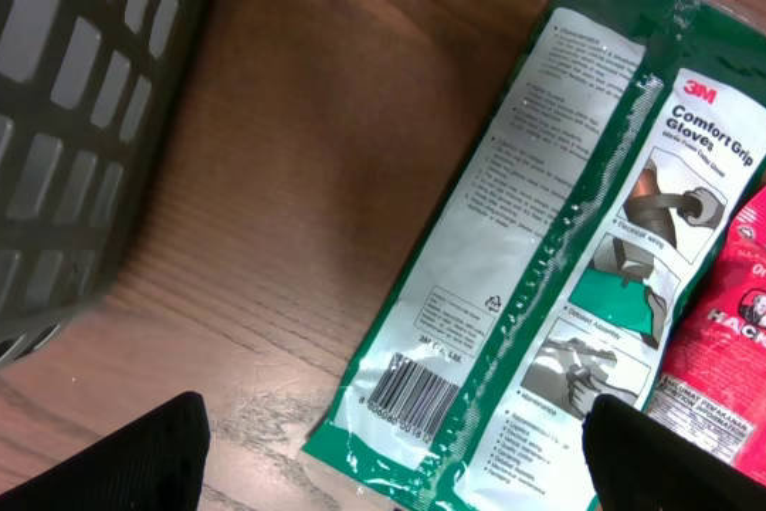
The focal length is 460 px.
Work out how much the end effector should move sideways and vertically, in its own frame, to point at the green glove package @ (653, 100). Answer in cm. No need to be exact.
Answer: right 13, up 4
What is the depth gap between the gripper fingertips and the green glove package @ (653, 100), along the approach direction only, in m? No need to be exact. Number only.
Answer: 0.16
